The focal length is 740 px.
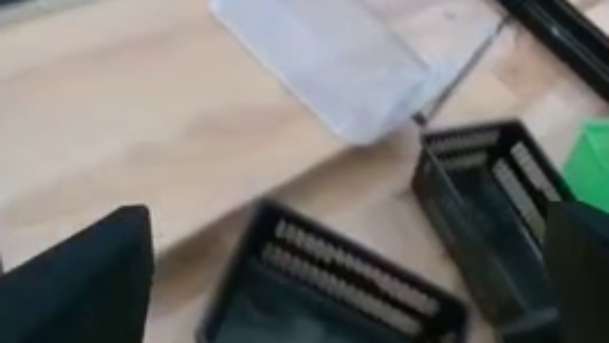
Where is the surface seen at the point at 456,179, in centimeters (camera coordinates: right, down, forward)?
(13.0, 0.6, 64.4)

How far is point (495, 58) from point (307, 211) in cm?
32.7

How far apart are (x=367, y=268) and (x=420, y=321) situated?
0.05 metres

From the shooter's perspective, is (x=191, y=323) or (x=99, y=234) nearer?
(x=99, y=234)

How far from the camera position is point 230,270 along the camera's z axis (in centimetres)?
44.5

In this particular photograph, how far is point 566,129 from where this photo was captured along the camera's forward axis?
0.75m

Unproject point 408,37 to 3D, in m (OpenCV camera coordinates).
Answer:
(0.102, -0.133, 0.728)

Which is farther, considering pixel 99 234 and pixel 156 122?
pixel 156 122

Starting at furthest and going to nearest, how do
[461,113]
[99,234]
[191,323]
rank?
[461,113] > [191,323] > [99,234]

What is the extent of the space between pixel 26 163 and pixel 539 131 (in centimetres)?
49.2

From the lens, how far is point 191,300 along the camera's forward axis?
481 mm

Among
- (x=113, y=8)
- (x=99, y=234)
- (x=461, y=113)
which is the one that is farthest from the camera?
(x=461, y=113)

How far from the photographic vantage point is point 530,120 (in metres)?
0.74

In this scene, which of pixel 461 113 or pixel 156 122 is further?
pixel 461 113

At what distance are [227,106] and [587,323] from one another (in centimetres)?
44.2

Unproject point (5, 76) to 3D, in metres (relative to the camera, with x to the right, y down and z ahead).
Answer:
(-0.194, -0.061, 0.469)

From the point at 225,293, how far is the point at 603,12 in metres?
0.67

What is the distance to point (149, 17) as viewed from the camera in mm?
548

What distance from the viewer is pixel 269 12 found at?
57.1 centimetres

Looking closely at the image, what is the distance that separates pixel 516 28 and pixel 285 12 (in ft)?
1.16

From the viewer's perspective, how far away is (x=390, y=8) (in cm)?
74.8

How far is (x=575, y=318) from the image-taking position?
3.90 inches

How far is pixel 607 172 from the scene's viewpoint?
2.046 ft
